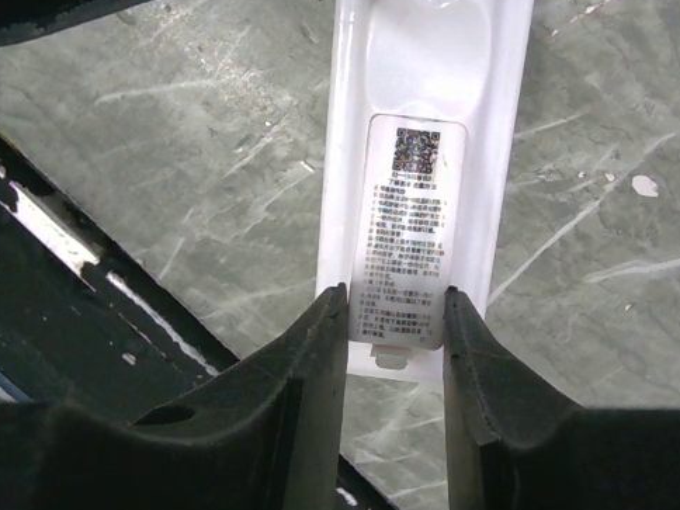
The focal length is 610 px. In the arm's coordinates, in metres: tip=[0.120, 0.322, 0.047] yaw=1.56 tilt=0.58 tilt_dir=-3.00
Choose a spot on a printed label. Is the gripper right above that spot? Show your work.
Printed label: pixel (415, 146)
Where the gripper would land: (396, 301)
Error right in the image ≈ 0.004 m
Error up in the image ≈ 0.036 m
Image right, in the arm's axes = (cos(yaw), sin(yaw)) = (cos(1.56), sin(1.56)) = (0.011, 1.000)
Image up, in the arm's axes = (-sin(yaw), cos(yaw)) = (-1.000, 0.011)
Move = error right × image right + error up × image up = 0.004 × (0.011, 1.000) + 0.036 × (-1.000, 0.011) = (-0.036, 0.004) m
Target = tip + move = (0.120, 0.322) + (-0.036, 0.004) = (0.084, 0.326) m
Distance to move = √((-0.036)² + 0.004²) = 0.036 m
Lined up (within 0.02 m)? 0.036 ≥ 0.02, so no
